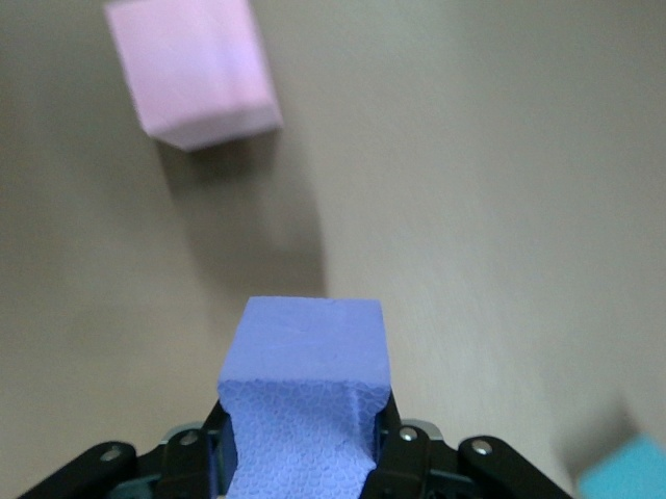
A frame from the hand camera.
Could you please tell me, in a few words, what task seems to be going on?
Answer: Picking up or moving blocks
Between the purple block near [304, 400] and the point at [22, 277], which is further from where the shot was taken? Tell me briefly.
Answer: Looks like the point at [22, 277].
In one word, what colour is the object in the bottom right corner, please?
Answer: Turquoise
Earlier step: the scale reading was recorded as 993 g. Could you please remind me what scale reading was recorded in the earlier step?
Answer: 993 g
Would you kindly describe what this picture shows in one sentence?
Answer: A black gripper holds a periwinkle-blue block above a plain beige-grey surface, with a pink block at the upper left and part of a turquoise object at the lower right.
